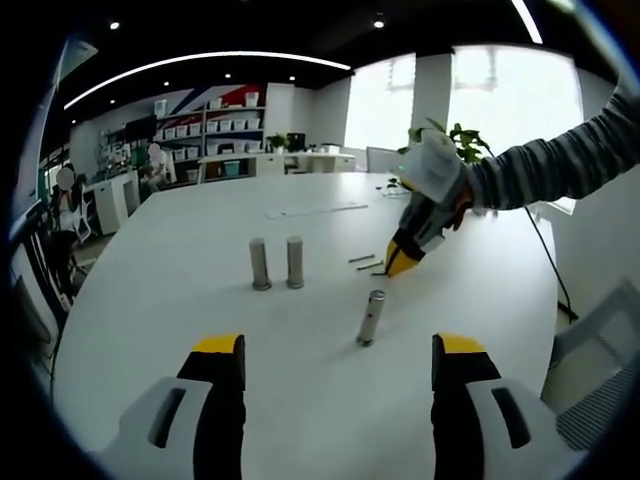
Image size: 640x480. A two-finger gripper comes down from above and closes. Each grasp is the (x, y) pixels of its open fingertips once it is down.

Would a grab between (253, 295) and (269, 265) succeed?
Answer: No

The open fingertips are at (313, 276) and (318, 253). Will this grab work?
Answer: No

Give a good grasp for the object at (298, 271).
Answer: [[281, 270], [307, 254]]

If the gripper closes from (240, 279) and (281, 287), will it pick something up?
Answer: No

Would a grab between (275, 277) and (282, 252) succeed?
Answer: No

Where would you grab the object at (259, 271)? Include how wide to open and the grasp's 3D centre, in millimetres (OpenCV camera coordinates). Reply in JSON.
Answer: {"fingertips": [[244, 257], [275, 270]], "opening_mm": 53, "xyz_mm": [-91, 23, 250]}

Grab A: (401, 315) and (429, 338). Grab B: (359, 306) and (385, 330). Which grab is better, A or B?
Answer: B

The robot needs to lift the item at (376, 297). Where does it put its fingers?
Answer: [[346, 306], [397, 331]]

